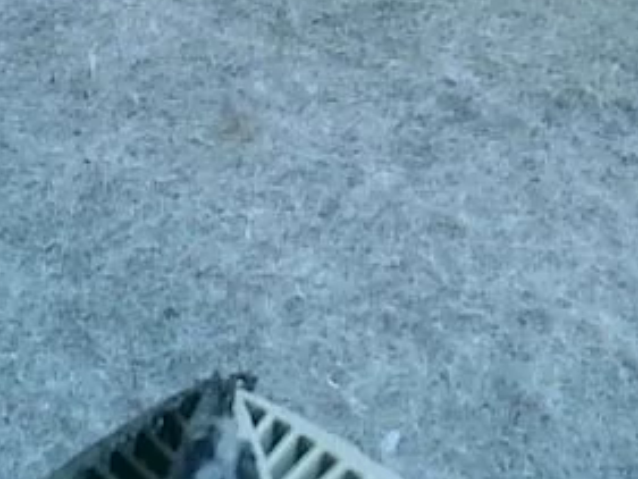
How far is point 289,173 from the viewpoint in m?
0.230

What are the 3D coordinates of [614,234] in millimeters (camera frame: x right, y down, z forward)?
(61, -1, 218)

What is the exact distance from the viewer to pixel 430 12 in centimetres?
25.1

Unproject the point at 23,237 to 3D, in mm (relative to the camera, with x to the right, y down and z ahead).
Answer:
(-66, -1, 226)

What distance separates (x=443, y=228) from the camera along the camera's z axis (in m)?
0.222

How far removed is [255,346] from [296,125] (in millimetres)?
56

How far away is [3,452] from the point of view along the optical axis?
20.2cm

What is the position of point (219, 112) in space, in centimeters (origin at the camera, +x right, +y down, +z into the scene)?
(-2.3, -3.0, 24.0)

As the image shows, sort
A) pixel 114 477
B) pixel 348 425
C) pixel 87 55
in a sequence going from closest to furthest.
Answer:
pixel 114 477
pixel 348 425
pixel 87 55

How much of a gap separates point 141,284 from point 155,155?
0.033 m

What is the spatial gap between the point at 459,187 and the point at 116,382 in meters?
0.085

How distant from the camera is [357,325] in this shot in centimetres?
21.2

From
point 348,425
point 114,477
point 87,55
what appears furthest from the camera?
point 87,55

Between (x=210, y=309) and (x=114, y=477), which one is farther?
(x=210, y=309)

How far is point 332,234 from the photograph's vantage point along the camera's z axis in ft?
0.729

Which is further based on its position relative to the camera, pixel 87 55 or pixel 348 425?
pixel 87 55

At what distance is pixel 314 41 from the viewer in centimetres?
24.9

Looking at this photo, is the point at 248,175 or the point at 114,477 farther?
the point at 248,175

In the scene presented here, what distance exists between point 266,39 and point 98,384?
0.095 metres

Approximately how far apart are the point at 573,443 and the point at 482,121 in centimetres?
7.6

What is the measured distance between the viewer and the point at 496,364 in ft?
0.676

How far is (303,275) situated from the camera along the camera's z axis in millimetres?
218

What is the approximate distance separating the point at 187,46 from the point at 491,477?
0.411ft
